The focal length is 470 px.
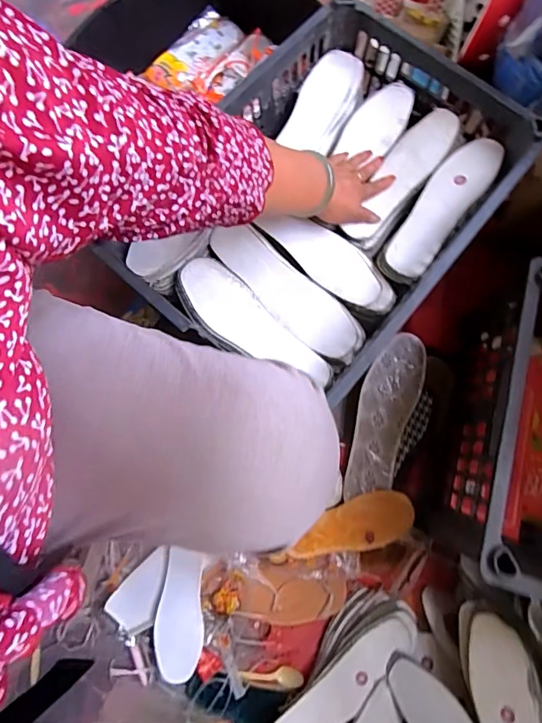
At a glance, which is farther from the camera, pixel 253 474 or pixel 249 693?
pixel 249 693

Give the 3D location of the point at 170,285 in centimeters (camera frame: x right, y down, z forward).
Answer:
(-12.9, -10.5, 60.4)

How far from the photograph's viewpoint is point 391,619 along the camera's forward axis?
2.260ft

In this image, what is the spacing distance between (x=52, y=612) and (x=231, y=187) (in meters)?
0.305

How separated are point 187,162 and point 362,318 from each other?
353mm

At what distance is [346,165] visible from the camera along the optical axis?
0.592 m

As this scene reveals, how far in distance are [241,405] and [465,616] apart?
20.37 inches

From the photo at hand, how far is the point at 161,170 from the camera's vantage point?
0.941 feet

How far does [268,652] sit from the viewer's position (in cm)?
72.2

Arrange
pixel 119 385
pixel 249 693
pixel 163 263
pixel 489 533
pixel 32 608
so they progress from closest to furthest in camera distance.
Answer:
pixel 32 608 → pixel 119 385 → pixel 489 533 → pixel 163 263 → pixel 249 693

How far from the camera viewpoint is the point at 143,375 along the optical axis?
319mm

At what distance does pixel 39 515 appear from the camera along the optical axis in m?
0.309

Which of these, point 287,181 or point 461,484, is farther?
point 461,484

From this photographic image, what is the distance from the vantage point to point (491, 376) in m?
0.606

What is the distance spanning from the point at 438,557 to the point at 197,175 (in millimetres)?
639

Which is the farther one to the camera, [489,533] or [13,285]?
[489,533]

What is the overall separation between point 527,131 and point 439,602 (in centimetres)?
64.7

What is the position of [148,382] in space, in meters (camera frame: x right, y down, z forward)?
(-0.079, 0.009, 0.314)

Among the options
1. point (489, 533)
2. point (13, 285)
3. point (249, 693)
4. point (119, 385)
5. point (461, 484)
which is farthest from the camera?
point (249, 693)

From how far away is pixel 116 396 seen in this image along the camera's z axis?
32.0 cm

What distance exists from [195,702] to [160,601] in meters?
0.129

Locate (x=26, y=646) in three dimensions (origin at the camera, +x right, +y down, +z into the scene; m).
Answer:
(-0.123, 0.138, 0.270)

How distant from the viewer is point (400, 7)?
0.806 m
